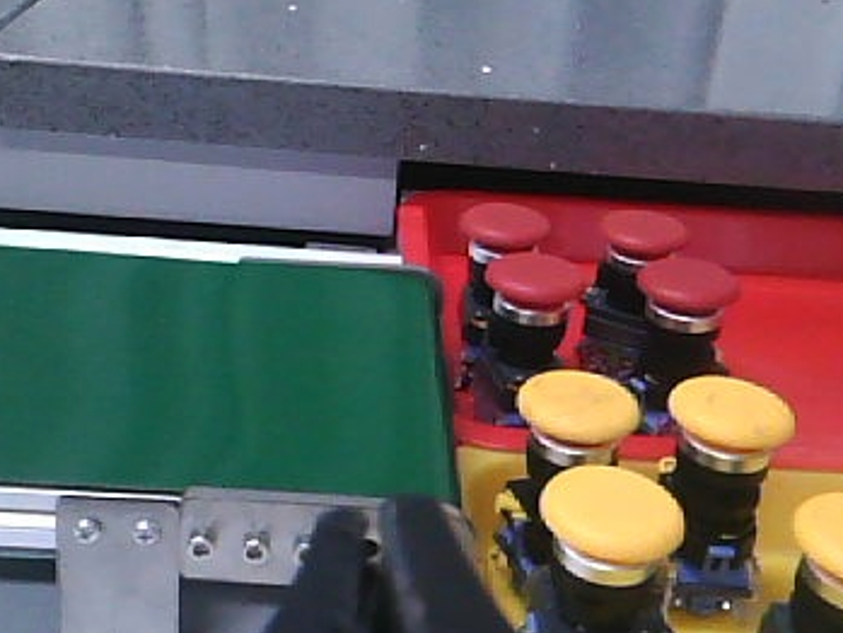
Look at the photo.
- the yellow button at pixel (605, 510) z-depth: 31.7 centimetres
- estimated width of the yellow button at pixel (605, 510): 3.7 centimetres
